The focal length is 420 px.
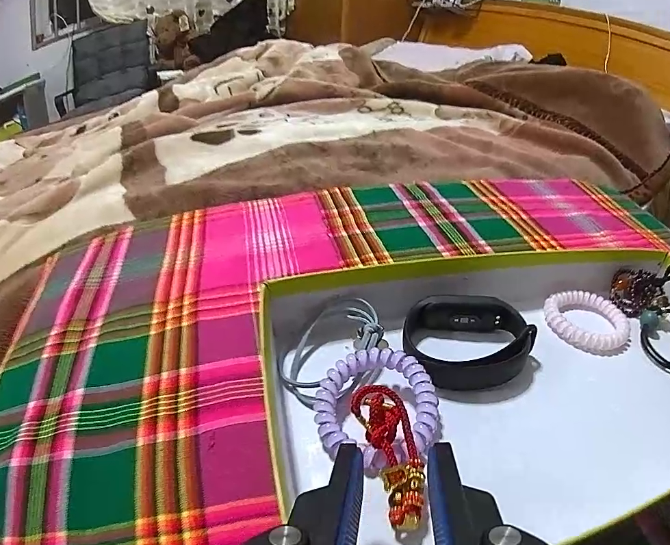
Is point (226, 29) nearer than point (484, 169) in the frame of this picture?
No

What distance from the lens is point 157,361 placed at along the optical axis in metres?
0.21

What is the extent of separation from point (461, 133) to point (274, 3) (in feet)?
6.72

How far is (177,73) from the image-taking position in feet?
6.27

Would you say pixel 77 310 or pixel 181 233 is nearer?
pixel 77 310

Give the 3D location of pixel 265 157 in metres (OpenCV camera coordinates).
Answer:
(-0.109, -0.176, 0.622)

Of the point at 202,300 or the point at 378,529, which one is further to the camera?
the point at 202,300

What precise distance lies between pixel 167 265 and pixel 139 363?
0.317ft

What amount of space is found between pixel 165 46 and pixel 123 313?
2.32 m

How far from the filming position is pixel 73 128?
1.05 metres

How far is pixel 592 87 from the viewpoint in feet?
2.47

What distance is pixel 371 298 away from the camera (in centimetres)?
21.7

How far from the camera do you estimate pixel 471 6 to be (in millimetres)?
1541

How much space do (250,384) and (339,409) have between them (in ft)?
0.16

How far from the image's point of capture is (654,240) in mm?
325

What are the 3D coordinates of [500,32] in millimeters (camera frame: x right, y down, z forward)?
(628, -1037, 1455)

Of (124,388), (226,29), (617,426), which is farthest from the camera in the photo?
(226,29)

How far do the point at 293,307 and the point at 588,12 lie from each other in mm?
1557

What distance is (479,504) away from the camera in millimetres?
81

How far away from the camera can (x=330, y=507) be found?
0.275 feet

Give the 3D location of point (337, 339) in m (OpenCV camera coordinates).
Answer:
(0.001, 0.034, 0.215)

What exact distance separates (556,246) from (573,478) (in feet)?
0.69

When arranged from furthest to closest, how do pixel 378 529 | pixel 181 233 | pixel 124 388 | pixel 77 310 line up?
pixel 181 233 > pixel 77 310 > pixel 124 388 > pixel 378 529
